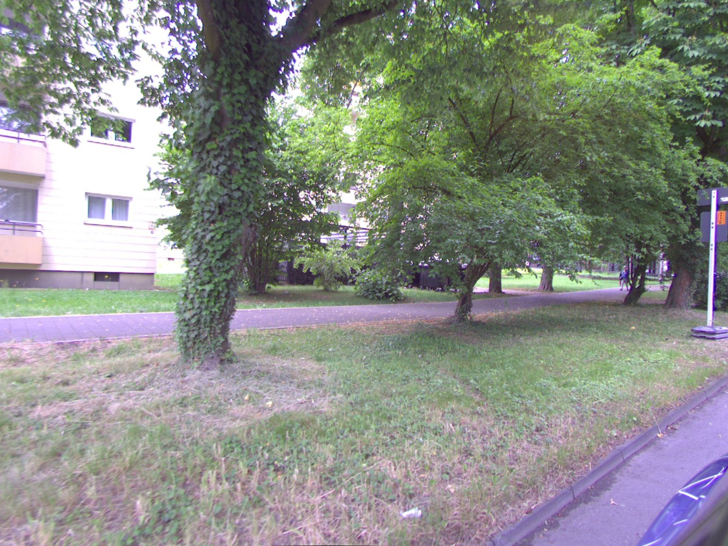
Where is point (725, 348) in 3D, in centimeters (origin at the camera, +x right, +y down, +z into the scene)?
(635, 128, 849)

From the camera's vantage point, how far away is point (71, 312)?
856 cm

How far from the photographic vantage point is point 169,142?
3.97 m

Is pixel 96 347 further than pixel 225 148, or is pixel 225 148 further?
pixel 96 347

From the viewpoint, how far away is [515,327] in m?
9.77

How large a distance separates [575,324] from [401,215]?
228 inches

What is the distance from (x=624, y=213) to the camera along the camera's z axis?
353 inches

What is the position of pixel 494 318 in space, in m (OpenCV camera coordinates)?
(3.08, 1.04, 11.04)

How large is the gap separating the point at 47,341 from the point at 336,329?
446cm

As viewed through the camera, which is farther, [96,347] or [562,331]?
[562,331]

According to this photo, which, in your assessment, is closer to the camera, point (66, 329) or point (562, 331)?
point (66, 329)

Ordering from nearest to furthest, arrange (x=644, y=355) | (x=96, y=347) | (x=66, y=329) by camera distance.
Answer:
(x=96, y=347) < (x=66, y=329) < (x=644, y=355)

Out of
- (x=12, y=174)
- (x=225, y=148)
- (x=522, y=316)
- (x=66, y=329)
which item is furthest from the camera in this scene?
(x=12, y=174)

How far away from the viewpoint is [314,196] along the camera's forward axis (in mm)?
16769

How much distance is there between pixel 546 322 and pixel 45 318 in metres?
10.5

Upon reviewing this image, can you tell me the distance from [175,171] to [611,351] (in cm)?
718

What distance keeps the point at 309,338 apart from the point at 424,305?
6.58 metres

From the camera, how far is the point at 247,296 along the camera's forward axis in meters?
14.3

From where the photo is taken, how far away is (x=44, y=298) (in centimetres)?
1084

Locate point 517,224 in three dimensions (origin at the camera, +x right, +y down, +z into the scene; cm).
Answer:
(191, -59, 582)

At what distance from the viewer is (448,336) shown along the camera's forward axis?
8.06 meters

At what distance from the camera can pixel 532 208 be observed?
20.0 feet

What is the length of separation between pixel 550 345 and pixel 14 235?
51.8 feet
